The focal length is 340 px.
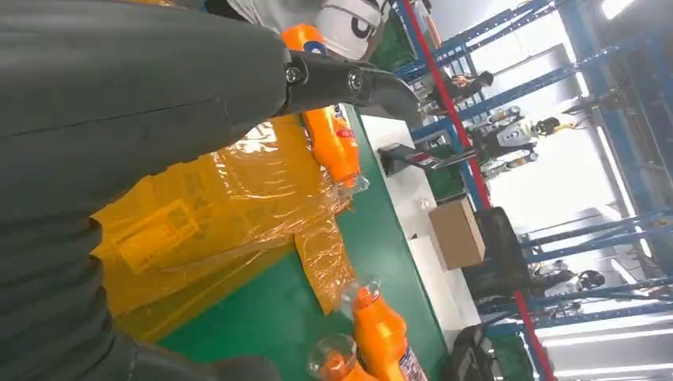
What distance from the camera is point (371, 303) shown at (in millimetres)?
445

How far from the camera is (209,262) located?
12.10 inches

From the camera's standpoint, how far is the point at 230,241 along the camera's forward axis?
1.091 ft

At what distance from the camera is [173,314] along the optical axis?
269 millimetres

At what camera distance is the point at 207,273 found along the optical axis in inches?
11.90

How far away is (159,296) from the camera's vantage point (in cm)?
26.4

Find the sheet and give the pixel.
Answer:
(230,214)

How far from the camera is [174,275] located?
10.97 inches

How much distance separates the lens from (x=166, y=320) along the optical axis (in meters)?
0.264
